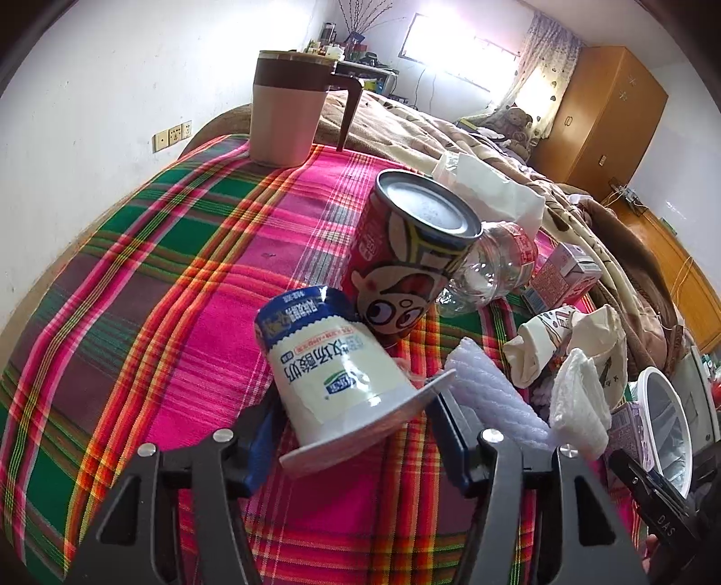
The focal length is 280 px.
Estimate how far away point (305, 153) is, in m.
0.272
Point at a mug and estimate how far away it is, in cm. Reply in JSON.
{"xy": [283, 117], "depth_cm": 22.3}
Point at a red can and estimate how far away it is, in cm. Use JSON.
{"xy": [406, 261], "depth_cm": 10.3}
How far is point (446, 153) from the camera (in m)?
0.300
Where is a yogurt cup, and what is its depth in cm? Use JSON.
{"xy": [334, 368], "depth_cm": 8.9}
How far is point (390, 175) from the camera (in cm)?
11.2
